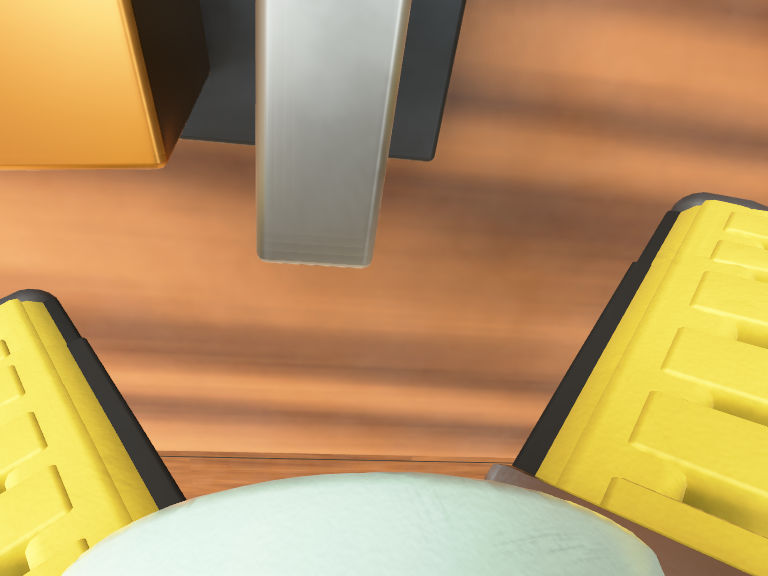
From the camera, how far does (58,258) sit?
0.19m

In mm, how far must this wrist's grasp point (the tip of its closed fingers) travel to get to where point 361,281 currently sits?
89

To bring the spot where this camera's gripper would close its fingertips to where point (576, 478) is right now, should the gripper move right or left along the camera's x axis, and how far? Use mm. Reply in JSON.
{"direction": "right", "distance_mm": 24}

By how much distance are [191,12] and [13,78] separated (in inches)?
1.70

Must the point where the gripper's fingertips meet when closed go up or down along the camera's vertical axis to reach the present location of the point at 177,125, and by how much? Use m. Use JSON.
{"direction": "up", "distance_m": 0.034}

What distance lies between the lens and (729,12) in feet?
0.52

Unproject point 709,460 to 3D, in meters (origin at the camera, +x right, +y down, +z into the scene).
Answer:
(0.034, 0.018, 0.061)

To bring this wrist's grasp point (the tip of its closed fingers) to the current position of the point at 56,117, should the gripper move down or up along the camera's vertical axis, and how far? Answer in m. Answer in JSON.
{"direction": "up", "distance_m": 0.031}

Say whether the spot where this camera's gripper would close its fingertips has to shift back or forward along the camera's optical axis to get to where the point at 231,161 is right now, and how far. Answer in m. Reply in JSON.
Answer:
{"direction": "forward", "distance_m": 0.057}

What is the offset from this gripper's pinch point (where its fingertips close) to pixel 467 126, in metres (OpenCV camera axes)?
(0.029, -0.051, 0.055)

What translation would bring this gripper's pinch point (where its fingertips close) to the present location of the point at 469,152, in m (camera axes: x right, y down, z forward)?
(0.030, -0.045, 0.060)

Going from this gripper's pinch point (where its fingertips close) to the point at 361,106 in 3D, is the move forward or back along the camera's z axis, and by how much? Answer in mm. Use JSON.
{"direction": "back", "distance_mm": 35}

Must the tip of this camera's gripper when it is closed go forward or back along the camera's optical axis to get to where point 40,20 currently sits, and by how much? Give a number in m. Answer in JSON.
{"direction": "back", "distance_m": 0.033}

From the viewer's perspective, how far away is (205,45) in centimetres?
13.4

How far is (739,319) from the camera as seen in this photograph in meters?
0.08

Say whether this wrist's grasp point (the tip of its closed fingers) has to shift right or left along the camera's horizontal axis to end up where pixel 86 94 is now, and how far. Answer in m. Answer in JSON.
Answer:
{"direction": "left", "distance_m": 0.043}

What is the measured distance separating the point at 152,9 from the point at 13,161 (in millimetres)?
35

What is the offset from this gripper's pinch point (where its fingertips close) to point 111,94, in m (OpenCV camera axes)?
(-0.039, -0.034, -0.025)

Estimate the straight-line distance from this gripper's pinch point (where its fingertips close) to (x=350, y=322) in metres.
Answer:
0.10

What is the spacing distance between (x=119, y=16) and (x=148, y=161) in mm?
23
